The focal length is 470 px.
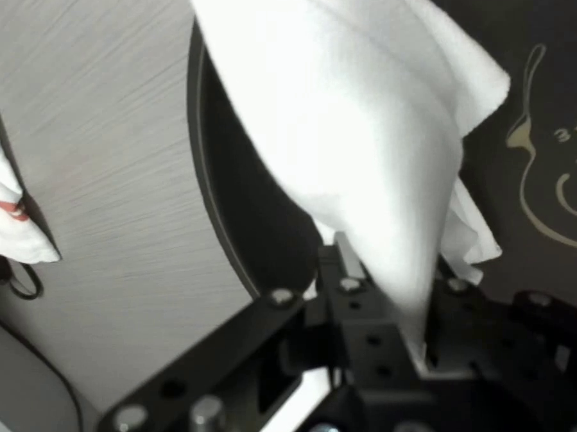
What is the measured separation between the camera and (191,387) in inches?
3.49

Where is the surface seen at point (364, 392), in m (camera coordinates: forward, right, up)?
(0.083, 0.013, -0.031)

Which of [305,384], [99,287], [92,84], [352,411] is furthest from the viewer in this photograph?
[99,287]

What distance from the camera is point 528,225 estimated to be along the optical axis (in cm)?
19.4

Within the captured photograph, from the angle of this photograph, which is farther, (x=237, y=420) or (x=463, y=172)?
(x=463, y=172)

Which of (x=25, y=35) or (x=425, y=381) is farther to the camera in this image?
(x=25, y=35)

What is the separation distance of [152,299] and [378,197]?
0.35 m

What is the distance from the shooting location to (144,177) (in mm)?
330

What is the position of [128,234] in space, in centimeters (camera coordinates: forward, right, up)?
(38.7, -13.1, -1.5)

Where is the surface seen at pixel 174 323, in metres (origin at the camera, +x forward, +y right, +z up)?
(0.440, -0.106, -0.100)

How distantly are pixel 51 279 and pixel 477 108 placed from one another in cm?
50.5

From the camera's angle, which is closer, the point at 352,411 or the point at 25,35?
the point at 352,411

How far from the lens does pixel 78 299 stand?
52.4 centimetres

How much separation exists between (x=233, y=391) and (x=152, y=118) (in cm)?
23.0

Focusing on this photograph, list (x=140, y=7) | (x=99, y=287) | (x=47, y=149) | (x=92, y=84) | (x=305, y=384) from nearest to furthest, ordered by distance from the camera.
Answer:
(x=305, y=384) < (x=140, y=7) < (x=92, y=84) < (x=47, y=149) < (x=99, y=287)

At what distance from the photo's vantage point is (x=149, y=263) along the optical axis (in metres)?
0.40

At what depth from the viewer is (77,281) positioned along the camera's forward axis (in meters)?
0.49

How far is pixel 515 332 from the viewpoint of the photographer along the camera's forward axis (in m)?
0.10

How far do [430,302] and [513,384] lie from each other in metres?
0.04

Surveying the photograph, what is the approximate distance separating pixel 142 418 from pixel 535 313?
9.4 centimetres

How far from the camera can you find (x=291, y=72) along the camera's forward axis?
134 millimetres

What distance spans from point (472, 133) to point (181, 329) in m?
0.34

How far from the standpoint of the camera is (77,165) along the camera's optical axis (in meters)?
0.36
